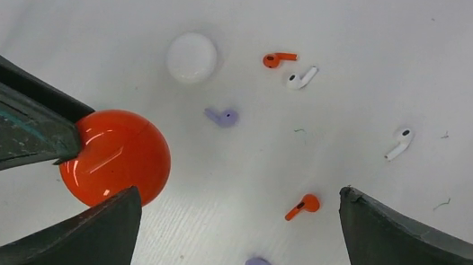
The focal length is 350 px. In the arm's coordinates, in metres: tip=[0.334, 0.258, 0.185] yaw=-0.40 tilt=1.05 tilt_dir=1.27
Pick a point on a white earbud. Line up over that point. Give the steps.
White earbud: pixel (404, 136)
Going straight down, the gripper lands at: (270, 202)
Error right in the image: about 0.116 m
Error up in the image: about 0.057 m
Image right, in the arm's axes = (cos(yaw), sin(yaw)) = (cos(-0.40), sin(-0.40)) = (0.921, -0.389)
Image up, in the arm's axes = (-sin(yaw), cos(yaw)) = (0.389, 0.921)
Move = error right * image right + error up * image up = 0.116 * (0.921, -0.389) + 0.057 * (0.389, 0.921) = (0.129, 0.007) m
Goal = tip + move = (0.334, 0.258) + (0.129, 0.007) = (0.463, 0.265) m
Length of the move = sqrt(0.129^2 + 0.007^2) = 0.129 m
Lined up already (within 0.02 m)? 0.129 >= 0.02, so no
